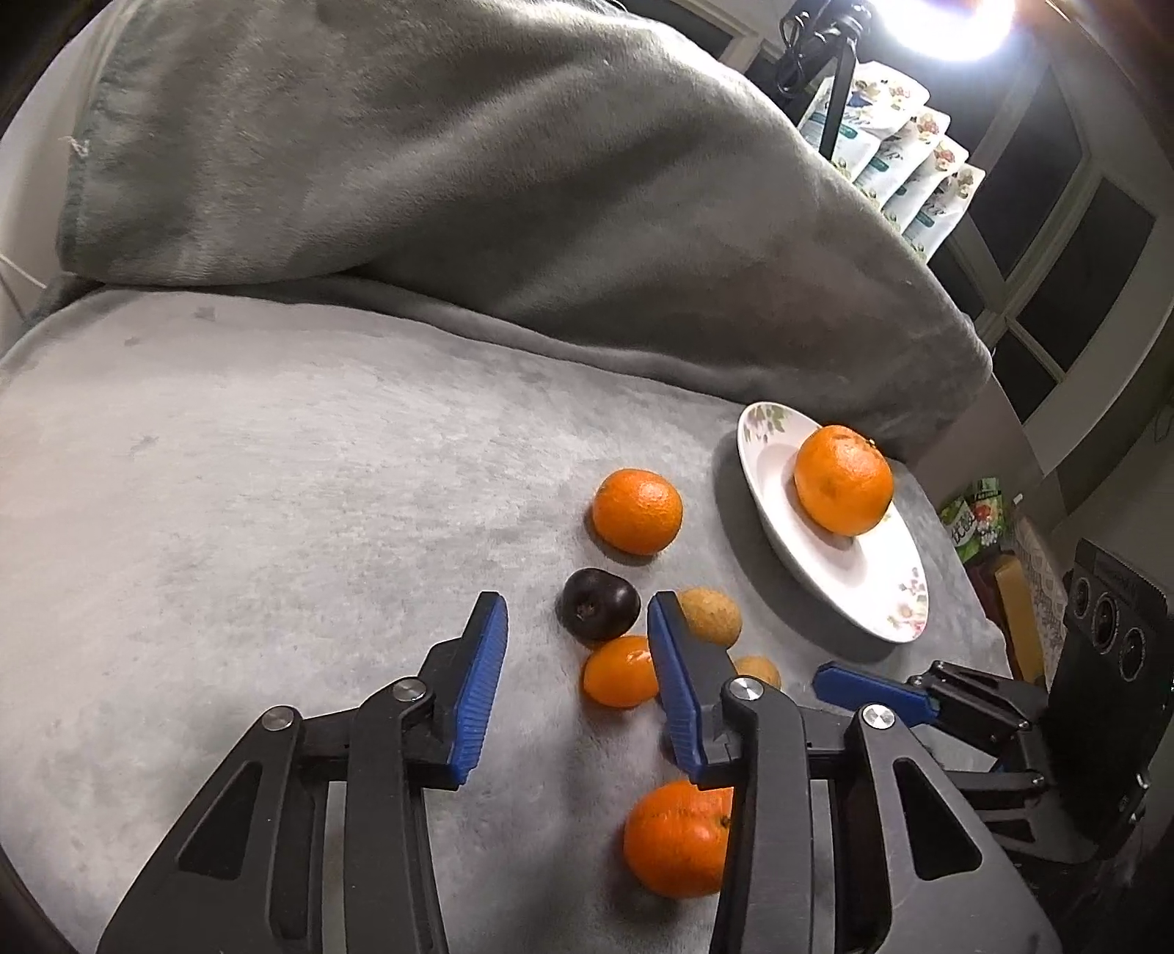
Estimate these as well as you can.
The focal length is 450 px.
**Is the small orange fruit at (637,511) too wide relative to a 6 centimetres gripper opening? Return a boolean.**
False

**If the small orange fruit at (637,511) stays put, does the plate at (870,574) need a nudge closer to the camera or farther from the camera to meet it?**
Closer

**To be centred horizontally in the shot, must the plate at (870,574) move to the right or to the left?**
Left

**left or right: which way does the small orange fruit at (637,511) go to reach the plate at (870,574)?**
Right

